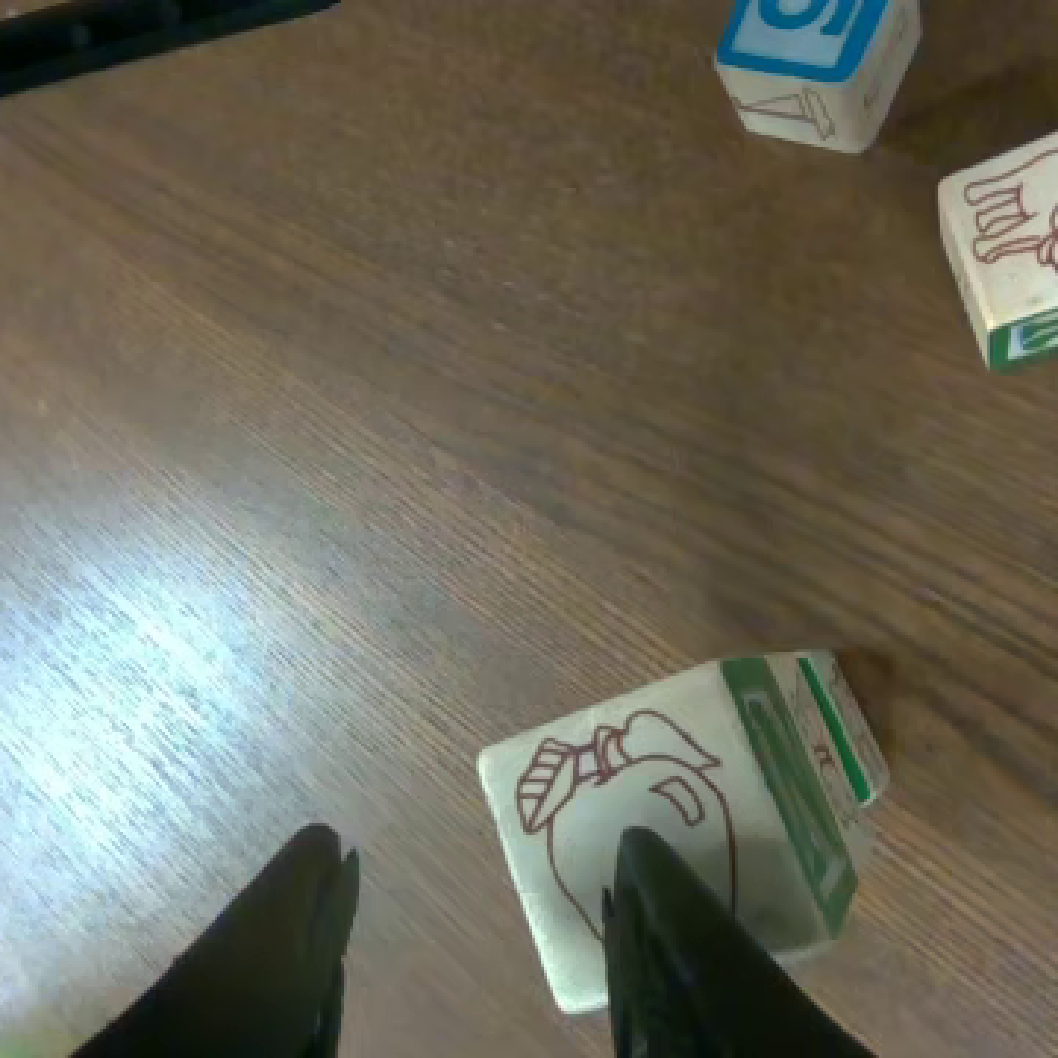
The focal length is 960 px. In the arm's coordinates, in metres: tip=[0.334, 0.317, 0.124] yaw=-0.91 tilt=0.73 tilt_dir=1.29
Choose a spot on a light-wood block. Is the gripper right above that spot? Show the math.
Light-wood block: at (727, 759)
Spot straight below the gripper: (514, 857)
Offset right in the image ≈ 0.023 m
Offset up in the image ≈ 0.011 m
Image right, in the arm's axes = (cos(yaw), sin(yaw)) = (cos(-0.91), sin(-0.91)) = (0.614, -0.790)
Image up, in the arm's axes = (-sin(yaw), cos(yaw)) = (0.790, 0.614)
Move = offset right × image right + offset up × image up = 0.023 × (0.614, -0.790) + 0.011 × (0.790, 0.614) = (0.023, -0.011) m
Target = tip + move = (0.334, 0.317) + (0.023, -0.011) = (0.357, 0.306) m
Distance to move = √(0.023² + (-0.011)²) = 0.025 m
Lined up (within 0.02 m)? 0.025 ≥ 0.02, so no
